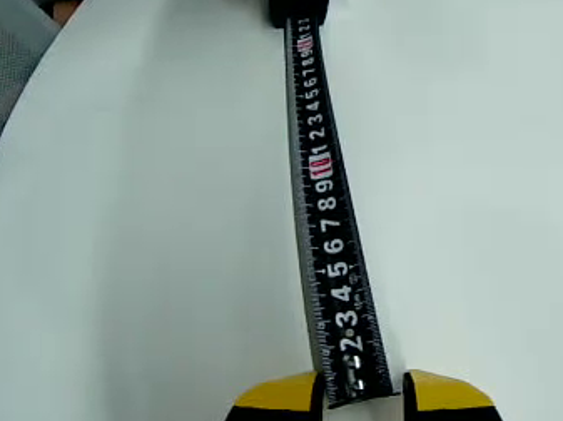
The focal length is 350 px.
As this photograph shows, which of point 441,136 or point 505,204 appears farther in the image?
point 441,136

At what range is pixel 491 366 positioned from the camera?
0.385ft

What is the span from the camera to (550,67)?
0.19 m

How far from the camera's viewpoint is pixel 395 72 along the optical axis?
0.20m

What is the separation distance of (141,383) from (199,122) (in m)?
0.14

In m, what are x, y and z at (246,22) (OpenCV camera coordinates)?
(-0.034, -0.143, 0.247)

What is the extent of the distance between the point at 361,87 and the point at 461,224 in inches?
3.96

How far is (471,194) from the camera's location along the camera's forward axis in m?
0.15

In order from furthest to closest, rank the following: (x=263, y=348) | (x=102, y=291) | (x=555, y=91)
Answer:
1. (x=555, y=91)
2. (x=102, y=291)
3. (x=263, y=348)

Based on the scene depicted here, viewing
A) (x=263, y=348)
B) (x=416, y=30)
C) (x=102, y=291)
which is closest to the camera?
(x=263, y=348)

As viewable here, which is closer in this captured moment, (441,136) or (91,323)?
(91,323)

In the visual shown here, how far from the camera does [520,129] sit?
17.0 centimetres

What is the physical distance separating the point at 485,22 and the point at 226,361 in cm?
29.8

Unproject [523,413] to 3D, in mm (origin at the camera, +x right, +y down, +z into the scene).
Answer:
(95, 88, 105)

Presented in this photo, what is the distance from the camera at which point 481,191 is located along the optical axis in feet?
0.51

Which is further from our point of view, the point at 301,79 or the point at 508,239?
the point at 301,79

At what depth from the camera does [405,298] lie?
0.14 m

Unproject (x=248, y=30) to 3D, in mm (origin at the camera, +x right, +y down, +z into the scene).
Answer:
(-31, -132, 240)

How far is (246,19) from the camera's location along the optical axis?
0.25 m

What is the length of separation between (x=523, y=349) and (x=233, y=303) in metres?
0.13

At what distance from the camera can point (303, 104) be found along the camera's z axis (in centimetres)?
18.4

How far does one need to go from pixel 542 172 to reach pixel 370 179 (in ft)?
0.32

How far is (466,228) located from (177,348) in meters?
0.14
